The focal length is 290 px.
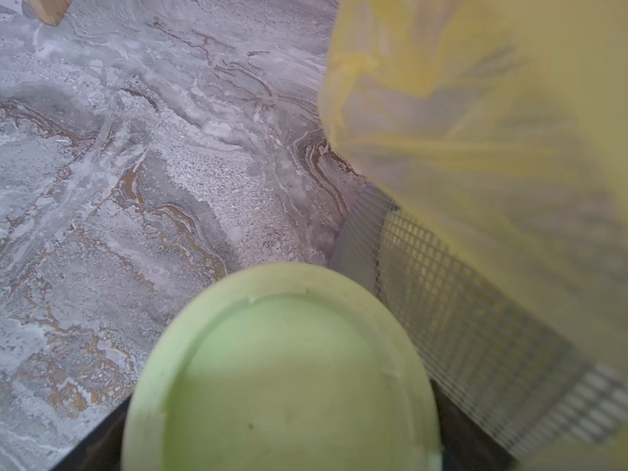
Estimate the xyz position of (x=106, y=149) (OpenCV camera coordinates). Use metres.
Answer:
(-0.170, -0.066, 0.220)

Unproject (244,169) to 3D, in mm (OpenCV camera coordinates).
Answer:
(-60, -53, 241)

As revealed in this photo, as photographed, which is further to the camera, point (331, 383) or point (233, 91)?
point (233, 91)

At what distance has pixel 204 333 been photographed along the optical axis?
7.2cm

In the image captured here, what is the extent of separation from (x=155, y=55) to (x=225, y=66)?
2.58 inches

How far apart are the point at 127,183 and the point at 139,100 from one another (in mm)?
76

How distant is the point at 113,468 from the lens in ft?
0.22

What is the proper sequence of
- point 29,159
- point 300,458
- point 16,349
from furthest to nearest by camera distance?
point 29,159
point 16,349
point 300,458

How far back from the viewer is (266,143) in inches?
9.97

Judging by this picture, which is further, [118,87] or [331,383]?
[118,87]

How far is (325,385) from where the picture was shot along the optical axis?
80mm

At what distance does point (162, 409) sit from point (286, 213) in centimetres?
18.1

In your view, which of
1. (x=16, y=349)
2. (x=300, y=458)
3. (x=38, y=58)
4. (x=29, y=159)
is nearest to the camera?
(x=300, y=458)

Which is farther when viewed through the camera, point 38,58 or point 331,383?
point 38,58

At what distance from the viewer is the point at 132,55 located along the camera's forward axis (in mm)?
251

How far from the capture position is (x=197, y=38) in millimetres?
272

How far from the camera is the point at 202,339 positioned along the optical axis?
0.239 feet

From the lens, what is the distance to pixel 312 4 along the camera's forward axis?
0.32 meters

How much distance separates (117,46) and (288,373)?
31.8cm

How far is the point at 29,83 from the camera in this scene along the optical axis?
222mm

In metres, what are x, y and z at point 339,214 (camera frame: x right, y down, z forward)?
(0.020, -0.016, 0.247)

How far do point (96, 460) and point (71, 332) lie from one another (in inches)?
6.38
